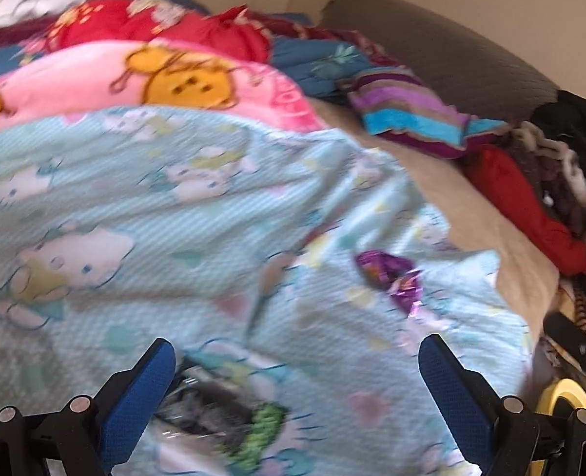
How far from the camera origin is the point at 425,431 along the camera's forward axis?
7.24 inches

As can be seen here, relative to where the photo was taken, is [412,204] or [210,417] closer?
[210,417]

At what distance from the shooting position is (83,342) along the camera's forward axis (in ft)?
0.50

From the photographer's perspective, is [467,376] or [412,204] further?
[412,204]

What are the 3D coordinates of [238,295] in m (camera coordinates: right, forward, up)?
(-0.041, 0.216, -0.042)

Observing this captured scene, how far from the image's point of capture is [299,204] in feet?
1.08

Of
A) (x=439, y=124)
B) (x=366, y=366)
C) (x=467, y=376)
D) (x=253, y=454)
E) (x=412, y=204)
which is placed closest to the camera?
(x=467, y=376)

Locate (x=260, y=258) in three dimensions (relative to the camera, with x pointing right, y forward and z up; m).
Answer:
(-0.028, 0.258, -0.018)

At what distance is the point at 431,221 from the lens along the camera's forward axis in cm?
42.0

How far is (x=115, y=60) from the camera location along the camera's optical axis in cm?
32.9

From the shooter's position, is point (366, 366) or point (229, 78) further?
point (229, 78)

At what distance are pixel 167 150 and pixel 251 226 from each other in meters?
0.16

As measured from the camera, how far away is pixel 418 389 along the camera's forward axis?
8.39 inches

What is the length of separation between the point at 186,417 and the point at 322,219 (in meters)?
0.23

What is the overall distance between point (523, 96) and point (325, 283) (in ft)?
4.95

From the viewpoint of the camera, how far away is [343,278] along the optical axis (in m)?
0.28

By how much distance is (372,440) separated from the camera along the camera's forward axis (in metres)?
0.17

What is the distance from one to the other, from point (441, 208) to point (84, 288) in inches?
22.05

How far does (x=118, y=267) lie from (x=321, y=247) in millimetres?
181

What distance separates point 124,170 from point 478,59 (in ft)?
5.49

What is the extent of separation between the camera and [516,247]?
0.57 m

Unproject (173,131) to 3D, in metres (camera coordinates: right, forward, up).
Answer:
(-0.160, 0.366, 0.146)

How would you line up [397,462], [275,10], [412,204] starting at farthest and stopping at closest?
[275,10] > [412,204] > [397,462]
